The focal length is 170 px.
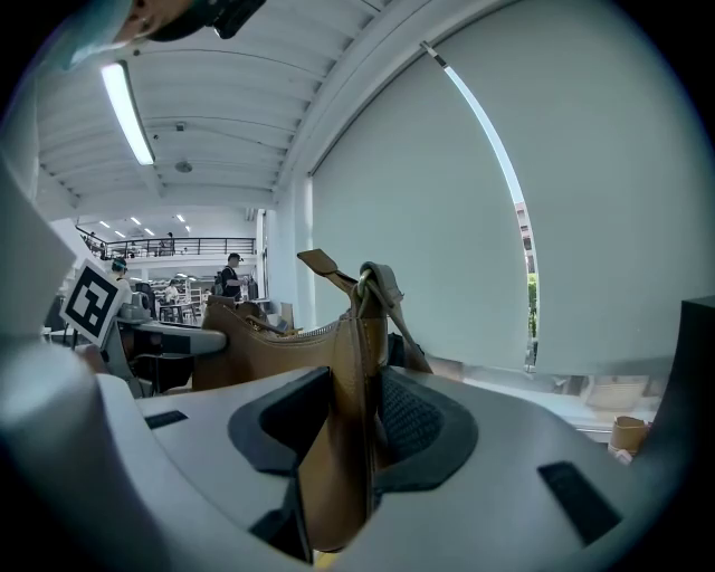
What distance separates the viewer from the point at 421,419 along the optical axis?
0.198 ft

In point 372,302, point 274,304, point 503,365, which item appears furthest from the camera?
point 274,304

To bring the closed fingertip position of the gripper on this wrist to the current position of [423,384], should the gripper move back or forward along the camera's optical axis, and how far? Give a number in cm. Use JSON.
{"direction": "back", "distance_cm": 3.1}

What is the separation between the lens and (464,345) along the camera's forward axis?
642mm

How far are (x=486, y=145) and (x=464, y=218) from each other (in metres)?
0.33

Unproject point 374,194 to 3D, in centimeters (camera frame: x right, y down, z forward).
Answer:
(10.7, -55.3, 100.4)

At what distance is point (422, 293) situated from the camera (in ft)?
2.62

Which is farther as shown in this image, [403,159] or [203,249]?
[203,249]

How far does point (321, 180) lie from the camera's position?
5.138ft

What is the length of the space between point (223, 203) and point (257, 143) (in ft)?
3.71

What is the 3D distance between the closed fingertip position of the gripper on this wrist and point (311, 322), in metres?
1.74

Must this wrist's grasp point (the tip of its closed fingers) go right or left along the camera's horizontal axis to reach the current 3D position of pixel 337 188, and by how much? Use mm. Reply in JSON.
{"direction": "left", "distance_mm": 165}

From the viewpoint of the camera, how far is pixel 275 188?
227.0 centimetres

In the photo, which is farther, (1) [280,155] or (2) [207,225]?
(2) [207,225]

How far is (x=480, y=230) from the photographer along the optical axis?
0.56 meters

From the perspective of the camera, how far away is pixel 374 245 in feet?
3.41

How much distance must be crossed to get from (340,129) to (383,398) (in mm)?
1840

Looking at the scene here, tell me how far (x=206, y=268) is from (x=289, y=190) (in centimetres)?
596.9

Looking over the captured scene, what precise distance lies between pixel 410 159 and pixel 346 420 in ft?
3.46

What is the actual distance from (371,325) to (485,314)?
0.70m

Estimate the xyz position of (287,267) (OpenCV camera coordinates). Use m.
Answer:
(-0.851, -0.169, 1.951)

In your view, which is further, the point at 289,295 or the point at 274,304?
the point at 274,304

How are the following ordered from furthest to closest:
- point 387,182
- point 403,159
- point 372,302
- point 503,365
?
point 387,182 > point 403,159 > point 503,365 > point 372,302

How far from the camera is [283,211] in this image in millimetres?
2165

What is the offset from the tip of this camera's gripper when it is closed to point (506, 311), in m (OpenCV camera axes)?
(0.562, 0.058, 0.399)

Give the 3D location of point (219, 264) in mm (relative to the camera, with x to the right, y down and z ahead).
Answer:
(-5349, -669, 5433)

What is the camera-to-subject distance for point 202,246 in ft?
16.62
